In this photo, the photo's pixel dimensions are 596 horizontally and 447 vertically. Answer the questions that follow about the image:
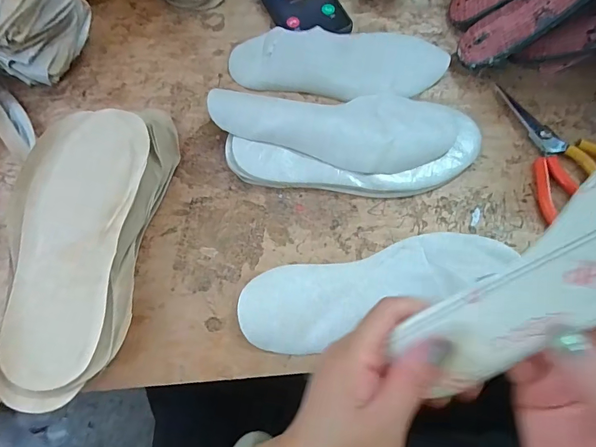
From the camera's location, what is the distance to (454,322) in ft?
0.694

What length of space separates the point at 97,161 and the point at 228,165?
0.118 metres

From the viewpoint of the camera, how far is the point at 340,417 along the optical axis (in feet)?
0.685

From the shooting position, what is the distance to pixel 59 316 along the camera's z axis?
303 millimetres

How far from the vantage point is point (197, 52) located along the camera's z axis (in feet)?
1.454

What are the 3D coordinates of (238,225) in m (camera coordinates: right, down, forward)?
(-0.056, 0.002, 0.365)

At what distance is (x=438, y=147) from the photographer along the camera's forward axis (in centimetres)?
37.2

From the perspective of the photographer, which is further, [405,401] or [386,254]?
[386,254]

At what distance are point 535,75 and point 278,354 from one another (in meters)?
0.391

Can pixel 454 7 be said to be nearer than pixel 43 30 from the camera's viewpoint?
No

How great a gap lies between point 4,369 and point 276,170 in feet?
0.878

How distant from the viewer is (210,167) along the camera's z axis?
38.7cm

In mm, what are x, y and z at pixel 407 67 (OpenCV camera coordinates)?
(119, -169, 414)

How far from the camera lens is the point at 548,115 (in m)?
0.397

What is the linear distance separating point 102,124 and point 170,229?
0.119 metres

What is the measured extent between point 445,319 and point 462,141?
23.0 centimetres

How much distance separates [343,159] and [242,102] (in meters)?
0.112

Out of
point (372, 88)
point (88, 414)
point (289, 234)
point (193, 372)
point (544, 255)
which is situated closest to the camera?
point (544, 255)

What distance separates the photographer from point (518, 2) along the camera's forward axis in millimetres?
376

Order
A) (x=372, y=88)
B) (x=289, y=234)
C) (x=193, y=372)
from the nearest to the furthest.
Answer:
1. (x=193, y=372)
2. (x=289, y=234)
3. (x=372, y=88)

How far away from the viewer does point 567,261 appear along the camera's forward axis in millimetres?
192

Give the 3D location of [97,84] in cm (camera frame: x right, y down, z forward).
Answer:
(-22.6, -15.7, 43.4)
